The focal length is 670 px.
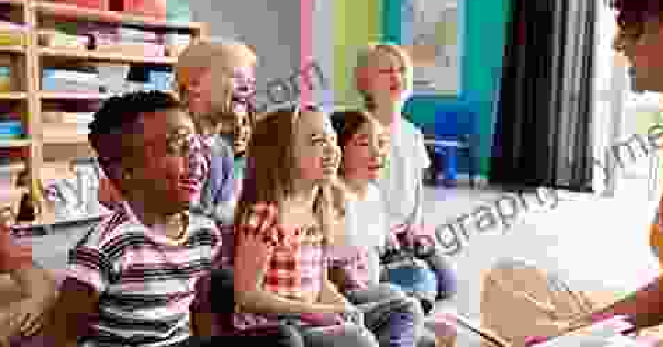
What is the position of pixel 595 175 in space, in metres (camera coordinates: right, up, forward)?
(1.61, -0.01, 4.07)

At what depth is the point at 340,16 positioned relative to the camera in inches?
189

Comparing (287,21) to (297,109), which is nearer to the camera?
(297,109)

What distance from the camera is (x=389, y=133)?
1.92 metres

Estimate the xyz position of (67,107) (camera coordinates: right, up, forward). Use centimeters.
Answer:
(-125, 31, 323)

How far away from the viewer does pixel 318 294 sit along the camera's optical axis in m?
1.37

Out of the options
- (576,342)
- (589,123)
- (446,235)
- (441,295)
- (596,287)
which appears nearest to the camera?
(576,342)

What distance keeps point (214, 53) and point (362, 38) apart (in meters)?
3.53

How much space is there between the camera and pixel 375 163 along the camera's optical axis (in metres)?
1.60

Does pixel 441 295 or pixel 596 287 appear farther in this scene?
pixel 441 295

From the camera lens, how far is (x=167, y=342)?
1.08m

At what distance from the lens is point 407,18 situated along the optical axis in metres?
4.94

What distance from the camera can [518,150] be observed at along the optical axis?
431cm

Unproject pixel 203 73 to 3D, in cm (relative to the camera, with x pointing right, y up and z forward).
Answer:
(-30, 24, 161)

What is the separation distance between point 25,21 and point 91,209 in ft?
2.85

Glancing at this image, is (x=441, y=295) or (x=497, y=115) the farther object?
(x=497, y=115)

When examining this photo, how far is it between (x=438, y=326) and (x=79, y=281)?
900 mm

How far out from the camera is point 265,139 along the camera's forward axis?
4.35 feet

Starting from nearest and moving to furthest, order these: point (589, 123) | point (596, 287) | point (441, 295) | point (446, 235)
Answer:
point (596, 287) → point (441, 295) → point (446, 235) → point (589, 123)

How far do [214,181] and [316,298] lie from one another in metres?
0.44

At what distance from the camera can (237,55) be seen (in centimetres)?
164

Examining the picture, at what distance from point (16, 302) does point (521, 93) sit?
357 cm

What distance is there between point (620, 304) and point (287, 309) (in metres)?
0.57
